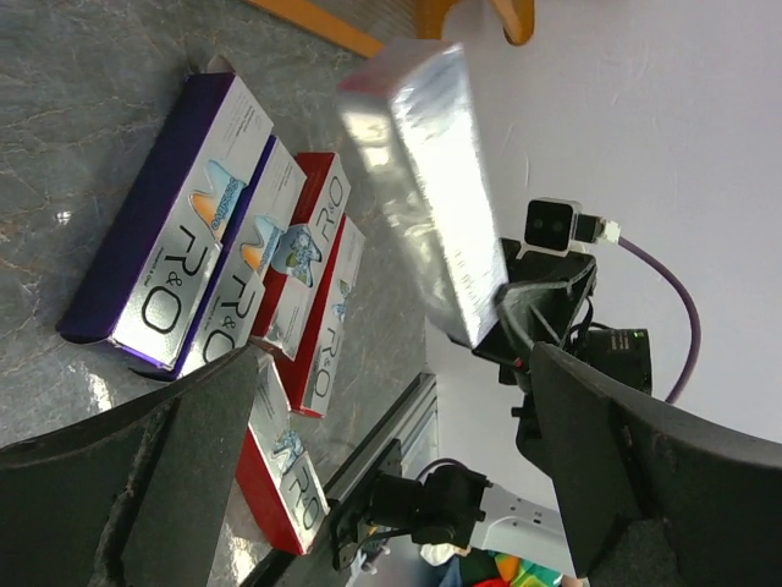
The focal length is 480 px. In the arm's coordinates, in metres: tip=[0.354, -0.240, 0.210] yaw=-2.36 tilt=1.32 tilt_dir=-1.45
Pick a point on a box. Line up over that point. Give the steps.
Box: pixel (139, 294)
Spot straight below the gripper: (6, 335)
Error right in the picture ≈ 0.041 m
Error up in the picture ≈ 0.020 m
Picture right, in the arm's axes = (cos(yaw), sin(yaw)) = (cos(-2.36), sin(-2.36)) = (-0.710, -0.704)
Picture up, in the arm's axes = (-sin(yaw), cos(yaw)) = (0.704, -0.710)
Move = error right × picture right + error up × picture up = 0.041 × (-0.710, -0.704) + 0.020 × (0.704, -0.710) = (-0.015, -0.043) m
Target = tip + move = (0.354, -0.240) + (-0.015, -0.043) = (0.339, -0.283) m
Distance to move = √((-0.015)² + (-0.043)²) = 0.046 m
Lined up before the move (within 0.02 m)? 0.046 ≥ 0.02, so no
